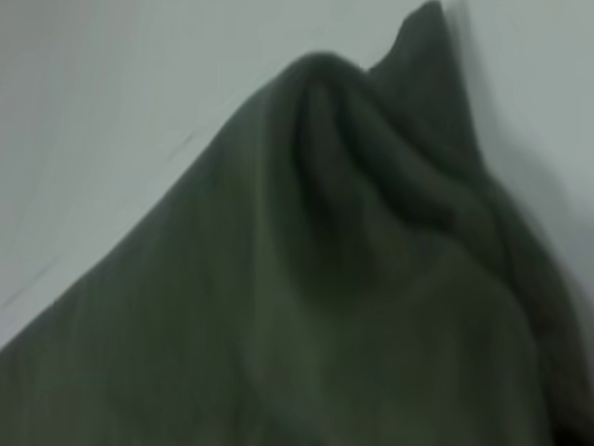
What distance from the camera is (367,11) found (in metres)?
0.40

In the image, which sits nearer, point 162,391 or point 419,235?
point 419,235

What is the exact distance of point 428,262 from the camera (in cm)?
27.7

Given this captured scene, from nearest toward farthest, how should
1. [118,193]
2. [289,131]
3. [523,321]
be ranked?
1. [523,321]
2. [289,131]
3. [118,193]

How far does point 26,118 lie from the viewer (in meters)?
0.65

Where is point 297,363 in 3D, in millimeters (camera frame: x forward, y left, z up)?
(294, 0, -40)

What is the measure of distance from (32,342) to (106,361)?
7.8cm

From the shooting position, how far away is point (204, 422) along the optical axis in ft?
1.11

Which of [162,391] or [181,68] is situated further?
[181,68]

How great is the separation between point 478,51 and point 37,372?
235 millimetres

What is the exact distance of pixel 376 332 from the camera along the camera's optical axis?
273 millimetres

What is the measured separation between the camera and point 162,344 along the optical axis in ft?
1.24

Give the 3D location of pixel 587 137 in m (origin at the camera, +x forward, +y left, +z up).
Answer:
(0.283, -0.078, 0.023)

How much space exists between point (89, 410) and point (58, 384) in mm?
34

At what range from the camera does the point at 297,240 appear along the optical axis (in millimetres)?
297

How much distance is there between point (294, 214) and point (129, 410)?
121 millimetres

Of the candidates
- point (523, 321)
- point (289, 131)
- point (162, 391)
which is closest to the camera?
point (523, 321)

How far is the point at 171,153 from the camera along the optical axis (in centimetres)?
47.3

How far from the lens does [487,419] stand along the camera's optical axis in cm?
24.2

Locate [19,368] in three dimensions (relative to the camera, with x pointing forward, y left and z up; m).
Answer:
(0.466, 0.123, -0.065)

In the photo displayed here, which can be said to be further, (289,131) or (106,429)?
(106,429)

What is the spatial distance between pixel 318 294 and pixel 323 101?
2.40 inches

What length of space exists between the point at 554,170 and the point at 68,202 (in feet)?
1.03
